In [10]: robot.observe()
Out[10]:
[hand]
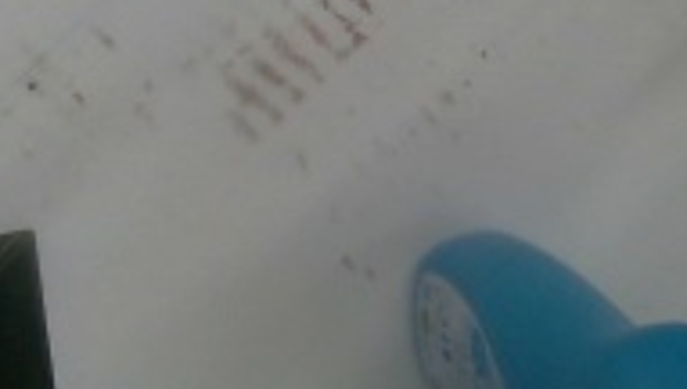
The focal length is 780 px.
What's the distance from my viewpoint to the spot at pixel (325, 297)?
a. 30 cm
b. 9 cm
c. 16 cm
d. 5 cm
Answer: a. 30 cm
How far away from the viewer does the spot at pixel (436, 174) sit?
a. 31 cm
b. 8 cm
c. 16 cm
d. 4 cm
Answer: a. 31 cm
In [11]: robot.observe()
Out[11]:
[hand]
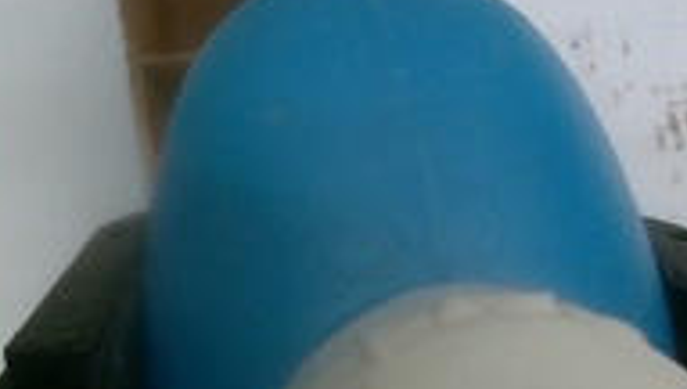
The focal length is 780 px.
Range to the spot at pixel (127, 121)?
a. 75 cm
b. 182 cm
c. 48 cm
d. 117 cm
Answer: c. 48 cm
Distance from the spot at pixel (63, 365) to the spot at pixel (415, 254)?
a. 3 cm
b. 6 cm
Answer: a. 3 cm
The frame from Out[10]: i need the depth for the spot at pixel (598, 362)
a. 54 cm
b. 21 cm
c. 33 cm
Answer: b. 21 cm
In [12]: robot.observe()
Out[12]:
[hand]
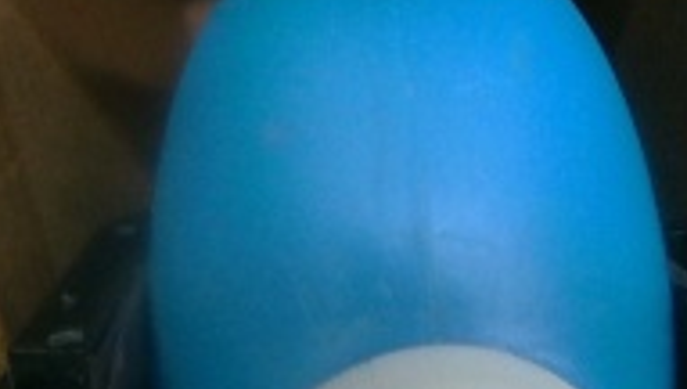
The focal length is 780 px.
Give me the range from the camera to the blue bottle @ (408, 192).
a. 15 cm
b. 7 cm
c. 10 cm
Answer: b. 7 cm
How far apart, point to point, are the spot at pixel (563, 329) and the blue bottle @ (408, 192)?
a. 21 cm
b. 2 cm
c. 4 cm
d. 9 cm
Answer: b. 2 cm
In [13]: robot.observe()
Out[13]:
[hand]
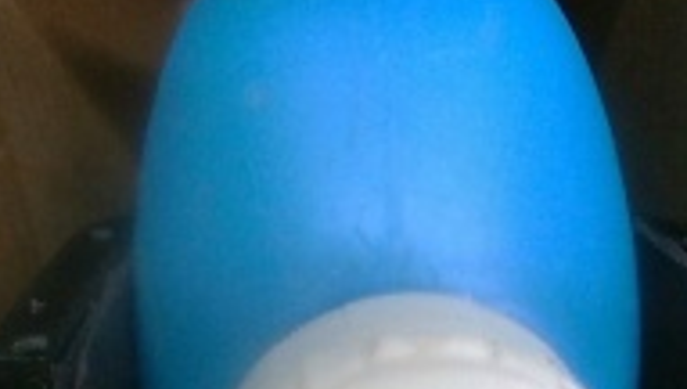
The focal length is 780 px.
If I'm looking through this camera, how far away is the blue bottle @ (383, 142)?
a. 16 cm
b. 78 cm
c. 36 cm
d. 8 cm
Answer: d. 8 cm
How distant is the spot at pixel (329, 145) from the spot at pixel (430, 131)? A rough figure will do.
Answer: 1 cm
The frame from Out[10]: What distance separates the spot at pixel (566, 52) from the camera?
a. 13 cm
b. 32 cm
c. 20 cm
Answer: b. 32 cm
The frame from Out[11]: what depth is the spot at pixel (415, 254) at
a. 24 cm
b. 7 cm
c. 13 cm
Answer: b. 7 cm
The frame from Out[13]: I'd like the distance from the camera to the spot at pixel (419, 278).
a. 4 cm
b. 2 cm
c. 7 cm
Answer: c. 7 cm
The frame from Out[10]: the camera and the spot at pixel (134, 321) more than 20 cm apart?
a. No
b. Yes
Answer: b. Yes
